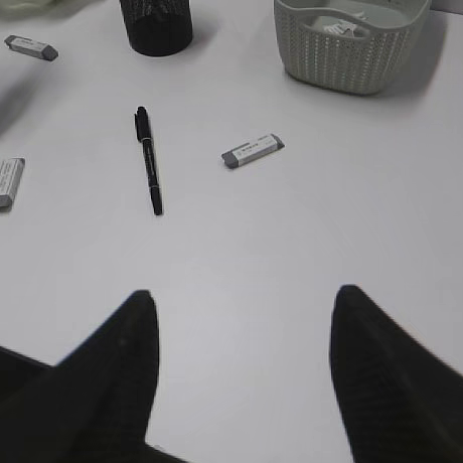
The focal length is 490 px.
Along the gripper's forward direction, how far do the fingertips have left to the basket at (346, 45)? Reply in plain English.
Depth-wise, along the approach, the basket lies in front of the fingers by 402 millimetres.
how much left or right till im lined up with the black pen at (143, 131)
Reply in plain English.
The lateral offset of the black pen at (143, 131) from the gripper fingertips is 95 millimetres to the left.
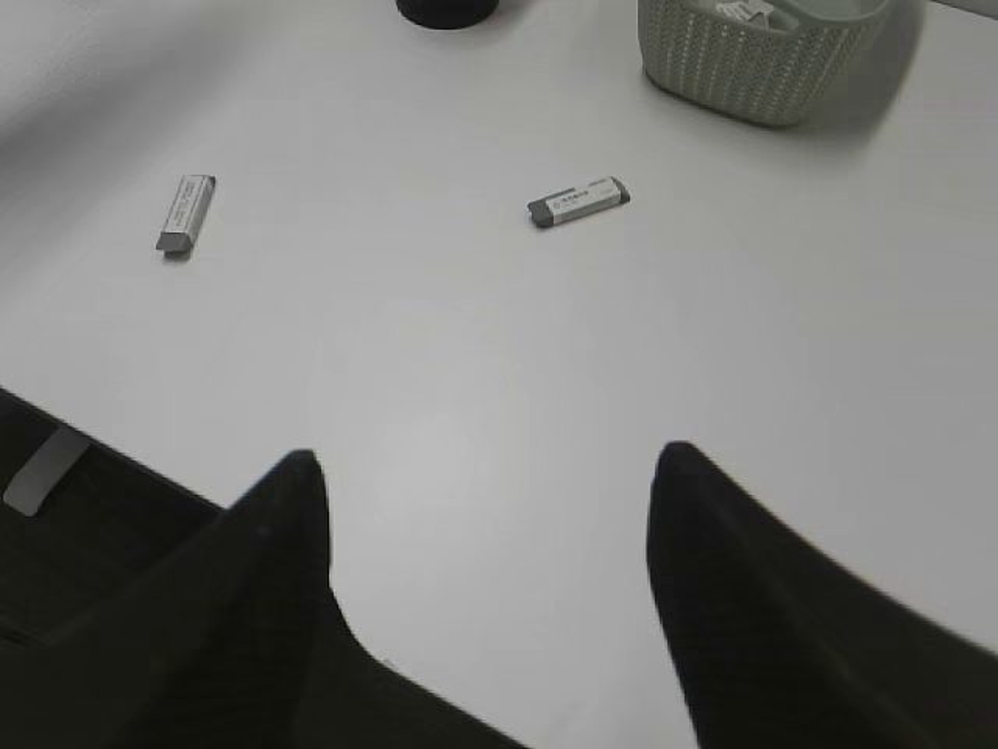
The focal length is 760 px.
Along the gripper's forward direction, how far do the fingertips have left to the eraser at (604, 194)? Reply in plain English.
Depth-wise, along the approach, the eraser at (604, 194) lies in front of the fingers by 348 millimetres.
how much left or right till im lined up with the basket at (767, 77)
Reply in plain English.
The lateral offset of the basket from the gripper fingertips is 171 millimetres to the right.
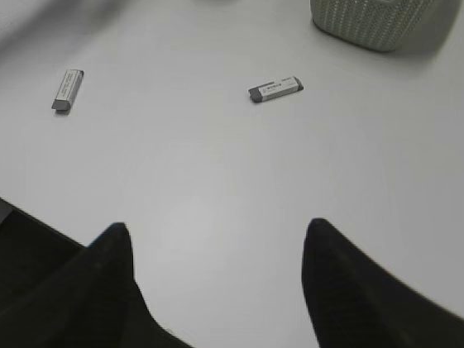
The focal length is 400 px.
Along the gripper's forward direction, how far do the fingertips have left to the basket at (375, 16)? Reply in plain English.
Depth-wise, along the approach, the basket lies in front of the fingers by 375 millimetres.
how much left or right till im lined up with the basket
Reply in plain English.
The lateral offset of the basket from the gripper fingertips is 177 millimetres to the right.
